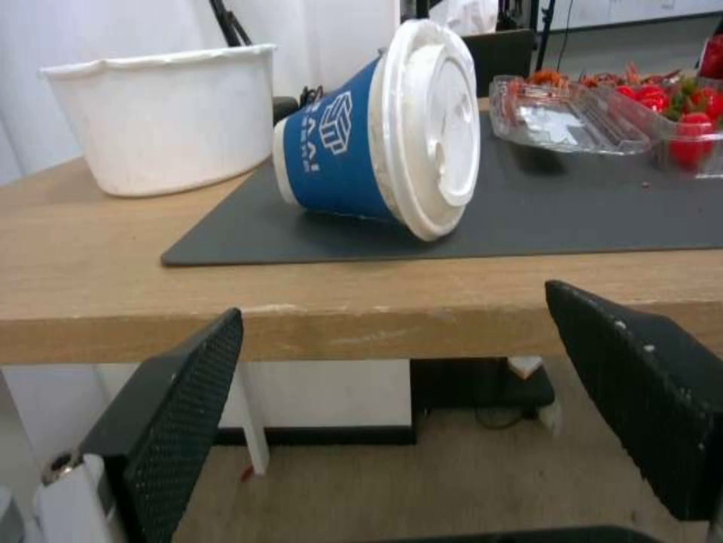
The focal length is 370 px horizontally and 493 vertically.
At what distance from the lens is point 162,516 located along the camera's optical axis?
0.077 meters

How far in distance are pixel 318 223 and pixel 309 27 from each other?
585 millimetres

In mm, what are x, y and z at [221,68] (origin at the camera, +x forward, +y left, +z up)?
(334, 128, 142)

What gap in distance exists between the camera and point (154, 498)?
2.94 inches

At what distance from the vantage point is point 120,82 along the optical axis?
308 mm

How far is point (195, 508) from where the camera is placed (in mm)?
1017

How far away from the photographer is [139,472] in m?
0.070

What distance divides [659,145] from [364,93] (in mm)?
226

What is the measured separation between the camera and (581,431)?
3.553 feet

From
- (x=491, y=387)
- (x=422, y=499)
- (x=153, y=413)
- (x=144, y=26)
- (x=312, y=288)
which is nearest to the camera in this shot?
(x=153, y=413)

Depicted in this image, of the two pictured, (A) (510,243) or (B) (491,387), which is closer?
(A) (510,243)

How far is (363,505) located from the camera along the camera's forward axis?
3.183ft

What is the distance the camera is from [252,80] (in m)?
0.370

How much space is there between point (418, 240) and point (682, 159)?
0.657 feet

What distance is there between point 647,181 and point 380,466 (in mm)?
935

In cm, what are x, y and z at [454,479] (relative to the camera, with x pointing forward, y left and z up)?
(100.5, -25.9, -42.3)

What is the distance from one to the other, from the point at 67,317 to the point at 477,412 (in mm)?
1150

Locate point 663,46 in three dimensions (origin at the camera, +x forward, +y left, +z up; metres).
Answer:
(2.331, -1.950, 1.099)

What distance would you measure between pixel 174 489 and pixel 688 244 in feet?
0.801

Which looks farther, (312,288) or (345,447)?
(345,447)

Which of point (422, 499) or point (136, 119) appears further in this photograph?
point (422, 499)

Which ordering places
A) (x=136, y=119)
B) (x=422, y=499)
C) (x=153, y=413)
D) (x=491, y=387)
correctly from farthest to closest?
1. (x=491, y=387)
2. (x=422, y=499)
3. (x=136, y=119)
4. (x=153, y=413)

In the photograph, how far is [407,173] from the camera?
0.590 ft
